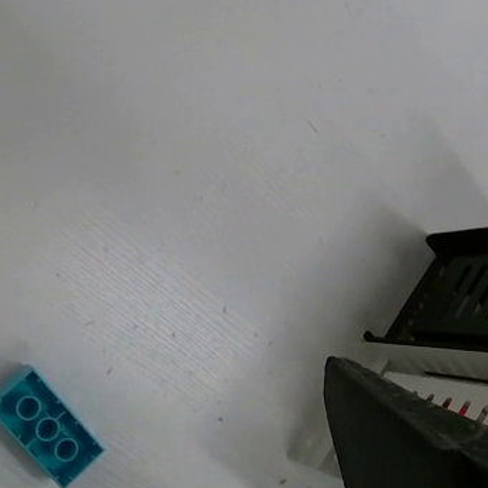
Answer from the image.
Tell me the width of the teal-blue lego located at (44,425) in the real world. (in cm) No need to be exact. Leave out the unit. 3
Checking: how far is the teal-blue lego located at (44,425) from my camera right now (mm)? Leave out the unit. 304
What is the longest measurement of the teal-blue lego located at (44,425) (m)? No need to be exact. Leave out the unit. 0.06
